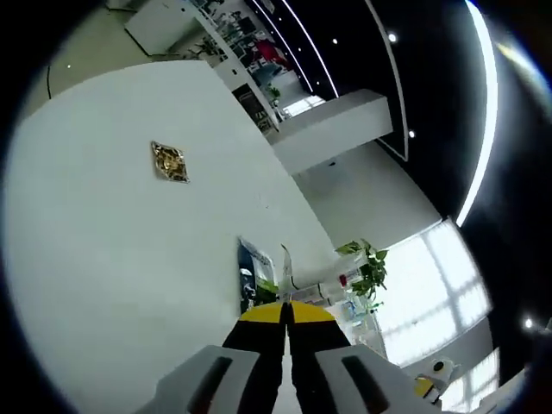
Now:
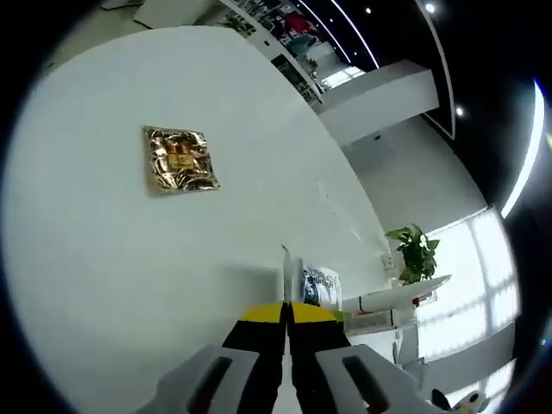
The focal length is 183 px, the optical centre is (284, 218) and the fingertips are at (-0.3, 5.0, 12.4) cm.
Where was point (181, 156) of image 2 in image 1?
[170, 161]
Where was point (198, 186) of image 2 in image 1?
[178, 179]
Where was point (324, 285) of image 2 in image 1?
[261, 263]
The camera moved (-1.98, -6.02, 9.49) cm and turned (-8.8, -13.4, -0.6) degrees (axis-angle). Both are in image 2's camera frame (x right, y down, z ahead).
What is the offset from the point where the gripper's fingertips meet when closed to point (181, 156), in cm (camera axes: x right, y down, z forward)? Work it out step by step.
Same point in image 1: (170, 161)
Lens distortion: too large to triangulate
Depth by eye ≈ 12.4 cm
Right of the camera ≈ -8.3 cm
Down from the camera ≈ -5.0 cm
Offset = (right, down, depth) - fingertips = (-8.3, -5.0, 12.4) - (-0.3, 5.0, 12.4) = (-8.0, -10.0, 0.0) cm
Between the fingers? no
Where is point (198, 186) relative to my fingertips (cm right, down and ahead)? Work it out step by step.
Same point in image 1: (178, 179)
Lens distortion: too large to triangulate
Depth by eye ≈ 13.1 cm
Right of the camera ≈ -6.7 cm
Down from the camera ≈ -2.5 cm
Offset = (right, down, depth) - fingertips = (-6.7, -2.5, 13.1) - (-0.3, 5.0, 12.4) = (-6.4, -7.5, 0.7) cm
Between the fingers? no
